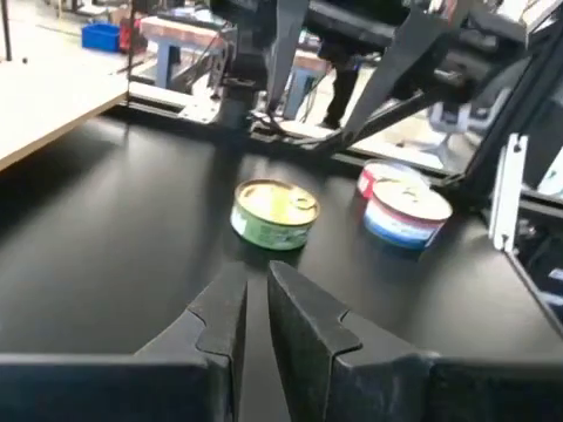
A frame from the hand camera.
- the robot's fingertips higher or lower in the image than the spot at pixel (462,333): higher
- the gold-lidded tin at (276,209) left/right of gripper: right
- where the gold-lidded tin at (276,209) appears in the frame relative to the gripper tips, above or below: above
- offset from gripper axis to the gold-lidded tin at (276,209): right 0.04 m / down 0.07 m
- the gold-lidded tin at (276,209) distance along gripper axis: 0.26 m
